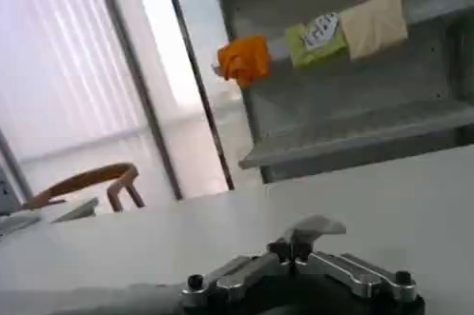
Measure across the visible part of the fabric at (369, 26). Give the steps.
Physical size ≈ 18.8 cm
Edges: (344, 34), (403, 18)
Apparent size = √((403 - 344)² + (34 - 18)²) = 61 px
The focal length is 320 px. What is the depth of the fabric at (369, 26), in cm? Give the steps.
Depth = focal length × physical size / apparent size = 320 × 18.8 / 61 = 98.6 cm
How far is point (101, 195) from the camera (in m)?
2.10
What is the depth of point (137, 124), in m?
1.98
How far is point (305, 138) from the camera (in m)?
1.31
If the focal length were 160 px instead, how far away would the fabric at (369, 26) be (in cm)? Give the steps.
Depth = focal length × physical size / apparent size = 160 × 18.8 / 61 = 49.3 cm
